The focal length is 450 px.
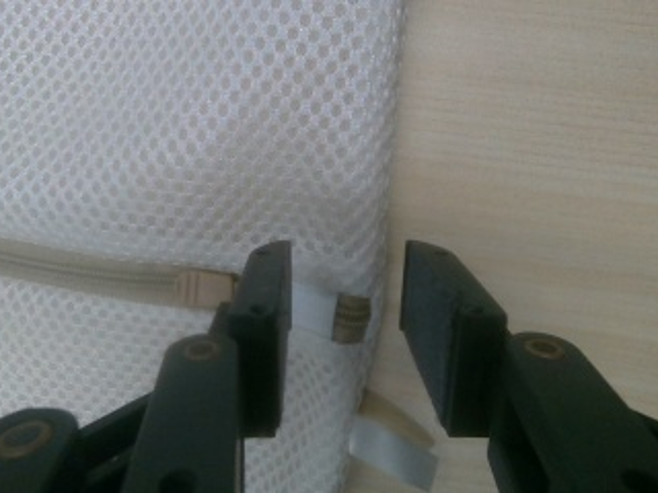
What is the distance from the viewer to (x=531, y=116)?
0.413ft

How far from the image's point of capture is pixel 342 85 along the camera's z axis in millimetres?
98

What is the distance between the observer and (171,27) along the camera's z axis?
10.4cm

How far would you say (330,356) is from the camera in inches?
4.50

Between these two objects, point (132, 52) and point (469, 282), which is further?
point (132, 52)

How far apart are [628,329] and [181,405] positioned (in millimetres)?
132

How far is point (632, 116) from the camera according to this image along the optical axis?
12.4 centimetres

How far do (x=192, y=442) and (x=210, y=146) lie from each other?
0.07m

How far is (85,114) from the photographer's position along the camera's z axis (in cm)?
11.3

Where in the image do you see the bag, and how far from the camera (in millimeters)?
[241,150], 105 millimeters

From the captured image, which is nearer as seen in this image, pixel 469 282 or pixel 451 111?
pixel 469 282

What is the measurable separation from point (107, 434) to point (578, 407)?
62mm

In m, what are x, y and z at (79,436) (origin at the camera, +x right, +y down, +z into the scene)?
(-0.032, 0.025, 0.056)

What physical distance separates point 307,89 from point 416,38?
0.04m

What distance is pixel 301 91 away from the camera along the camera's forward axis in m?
0.10

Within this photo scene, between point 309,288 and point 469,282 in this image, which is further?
point 309,288

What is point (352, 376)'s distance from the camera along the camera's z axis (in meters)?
0.12

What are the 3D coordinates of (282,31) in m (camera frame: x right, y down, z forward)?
(-0.010, -0.047, 0.097)
